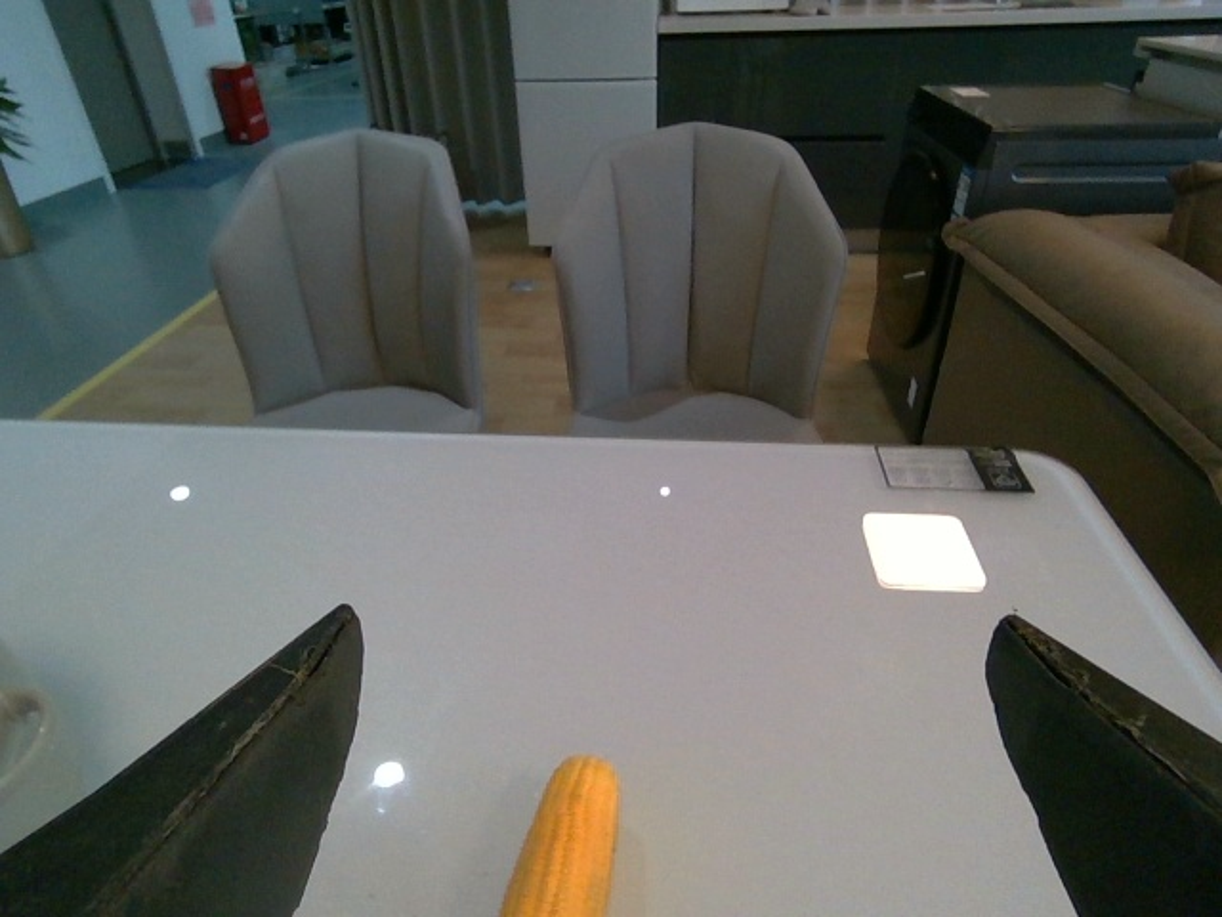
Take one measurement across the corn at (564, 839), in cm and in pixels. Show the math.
Real span ≈ 4.4 cm
Endpoints: (530, 832), (616, 852)
Span in the image = √((616 − 530)² + (852 − 832)²) = 88 px
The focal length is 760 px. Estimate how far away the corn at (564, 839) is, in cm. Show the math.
Depth = focal length × real span / span in the image = 760 × 4.4 / 88 = 38.0 cm
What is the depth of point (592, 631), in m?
0.578
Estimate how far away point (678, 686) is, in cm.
53.0
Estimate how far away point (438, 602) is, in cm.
60.7
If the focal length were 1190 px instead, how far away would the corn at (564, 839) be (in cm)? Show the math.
Depth = focal length × real span / span in the image = 1190 × 4.4 / 88 = 59.5 cm
